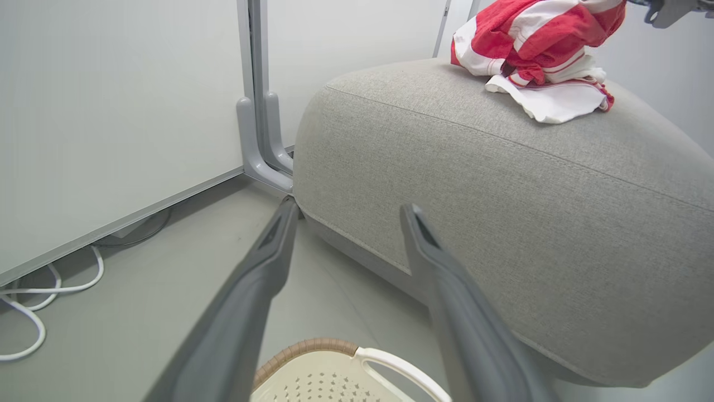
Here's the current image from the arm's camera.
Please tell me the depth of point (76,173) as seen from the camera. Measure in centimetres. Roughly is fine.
About 39 cm.

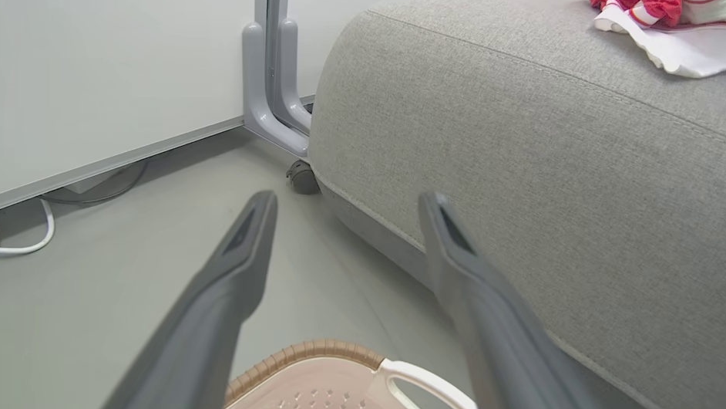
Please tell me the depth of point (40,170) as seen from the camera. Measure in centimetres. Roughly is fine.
About 46 cm.

